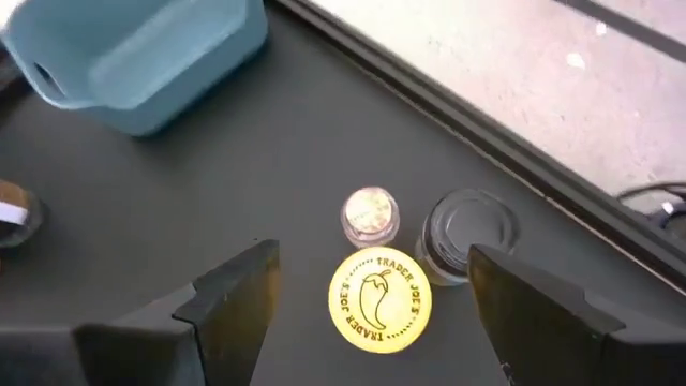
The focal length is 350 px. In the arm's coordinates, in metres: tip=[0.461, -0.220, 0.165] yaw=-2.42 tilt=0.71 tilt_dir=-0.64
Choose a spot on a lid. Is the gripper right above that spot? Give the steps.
Lid: at (379, 290)
Going straight down, the gripper lands at: (387, 273)
Offset right in the image ≈ -0.004 m
Offset up in the image ≈ -0.007 m
Image right, in the arm's axes = (cos(yaw), sin(yaw)) = (cos(-2.42), sin(-2.42)) = (-0.751, -0.661)
Image up, in the arm's axes = (-sin(yaw), cos(yaw)) = (0.661, -0.751)
Move = offset right * image right + offset up * image up = -0.004 * (-0.751, -0.661) + (-0.007) * (0.661, -0.751) = (-0.002, 0.008) m
New position = tip + move = (0.461, -0.220) + (-0.002, 0.008) = (0.459, -0.212) m
Distance to move = sqrt((-0.002)^2 + 0.008^2) = 0.008 m
Lined up (within 0.02 m)? 0.008 < 0.02, so yes
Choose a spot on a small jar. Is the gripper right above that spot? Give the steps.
Small jar: at (370, 213)
Going straight down, the gripper lands at: (387, 273)
Offset right in the image ≈ -0.012 m
Offset up in the image ≈ 0.041 m
Image right, in the arm's axes = (cos(yaw), sin(yaw)) = (cos(-2.42), sin(-2.42)) = (-0.751, -0.661)
Image up, in the arm's axes = (-sin(yaw), cos(yaw)) = (0.661, -0.751)
Move = offset right * image right + offset up * image up = -0.012 * (-0.751, -0.661) + 0.041 * (0.661, -0.751) = (0.036, -0.023) m
New position = tip + move = (0.461, -0.220) + (0.036, -0.023) = (0.497, -0.243) m
Distance to move = sqrt(0.036^2 + (-0.023)^2) = 0.043 m
Lined up (within 0.02 m)? 0.043 >= 0.02, so no
